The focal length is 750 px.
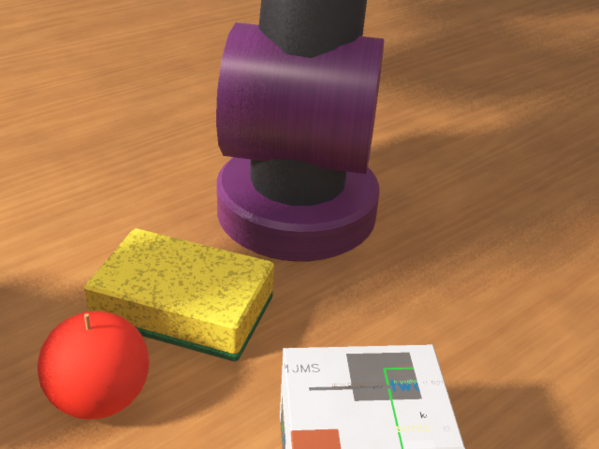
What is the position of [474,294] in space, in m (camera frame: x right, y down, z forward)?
(0.127, 0.051, 0.546)

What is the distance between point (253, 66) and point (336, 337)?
0.19 m

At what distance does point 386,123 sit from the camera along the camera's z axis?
0.75m

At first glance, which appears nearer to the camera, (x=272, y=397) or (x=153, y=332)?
(x=272, y=397)

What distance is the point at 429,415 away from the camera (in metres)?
0.38

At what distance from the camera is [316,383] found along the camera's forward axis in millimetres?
393

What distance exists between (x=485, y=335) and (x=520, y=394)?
53 millimetres

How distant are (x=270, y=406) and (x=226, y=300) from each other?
0.239ft

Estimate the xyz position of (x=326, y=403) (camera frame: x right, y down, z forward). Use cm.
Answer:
(1.4, 9.1, 38.3)

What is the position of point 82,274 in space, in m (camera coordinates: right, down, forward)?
(-0.156, 0.036, 0.542)

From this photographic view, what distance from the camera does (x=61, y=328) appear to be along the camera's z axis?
1.387 ft

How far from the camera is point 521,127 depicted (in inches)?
29.74

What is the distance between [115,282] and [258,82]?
16.3 centimetres

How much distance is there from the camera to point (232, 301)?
1.574ft

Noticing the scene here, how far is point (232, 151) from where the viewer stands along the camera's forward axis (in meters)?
0.54

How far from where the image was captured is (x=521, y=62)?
0.89 metres

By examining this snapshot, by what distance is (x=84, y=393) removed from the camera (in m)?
0.41

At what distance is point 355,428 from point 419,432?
0.105ft

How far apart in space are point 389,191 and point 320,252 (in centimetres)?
12.1
